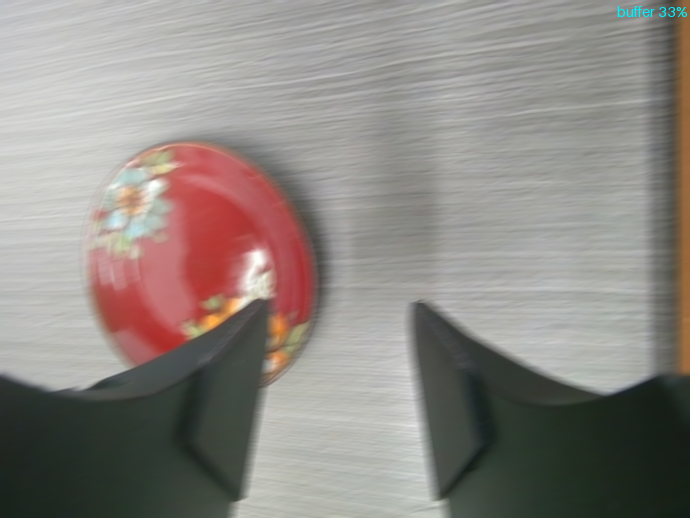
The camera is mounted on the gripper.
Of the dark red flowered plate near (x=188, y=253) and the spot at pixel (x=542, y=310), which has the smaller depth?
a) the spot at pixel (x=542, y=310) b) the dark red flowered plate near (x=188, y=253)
a
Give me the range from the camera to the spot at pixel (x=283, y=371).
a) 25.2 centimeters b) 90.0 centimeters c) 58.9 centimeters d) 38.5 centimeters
a
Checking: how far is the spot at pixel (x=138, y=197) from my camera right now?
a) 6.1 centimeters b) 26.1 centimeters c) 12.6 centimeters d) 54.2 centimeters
b
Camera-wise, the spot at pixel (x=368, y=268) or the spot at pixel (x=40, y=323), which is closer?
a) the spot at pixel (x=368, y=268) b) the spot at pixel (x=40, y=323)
a
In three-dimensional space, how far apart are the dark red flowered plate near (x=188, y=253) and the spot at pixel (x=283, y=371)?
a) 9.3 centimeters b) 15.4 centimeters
a
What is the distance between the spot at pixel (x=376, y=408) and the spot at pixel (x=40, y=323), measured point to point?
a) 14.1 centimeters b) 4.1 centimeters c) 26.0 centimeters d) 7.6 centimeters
c
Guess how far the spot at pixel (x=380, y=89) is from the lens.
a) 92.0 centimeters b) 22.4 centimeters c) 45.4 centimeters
b
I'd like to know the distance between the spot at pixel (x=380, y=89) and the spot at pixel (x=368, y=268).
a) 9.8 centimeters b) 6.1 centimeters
a
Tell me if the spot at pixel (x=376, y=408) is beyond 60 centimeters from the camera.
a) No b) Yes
a
